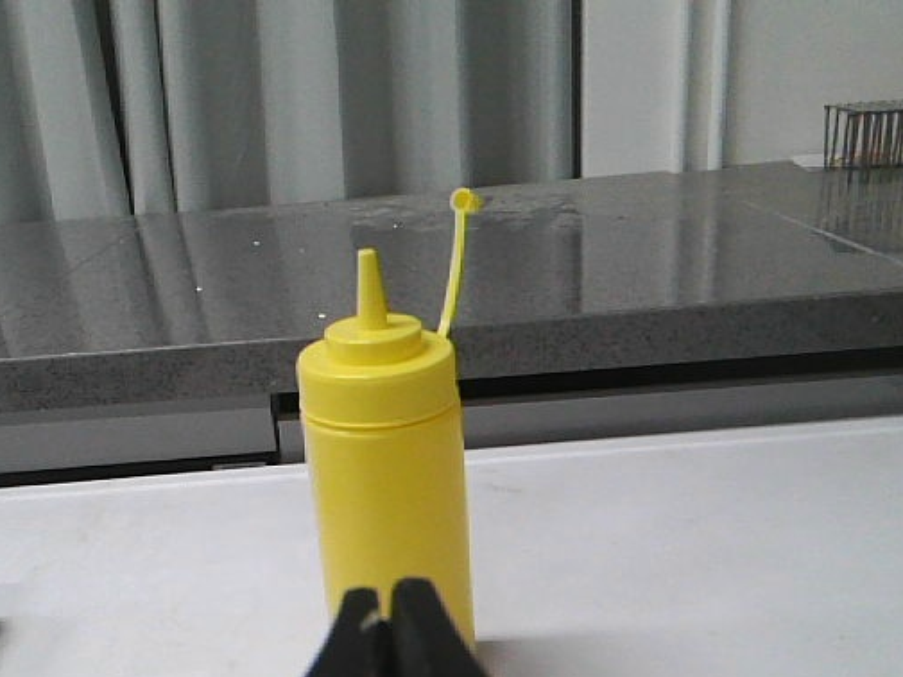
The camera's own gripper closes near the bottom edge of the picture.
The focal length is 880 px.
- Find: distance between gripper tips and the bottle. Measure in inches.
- Close to 8.1 inches.
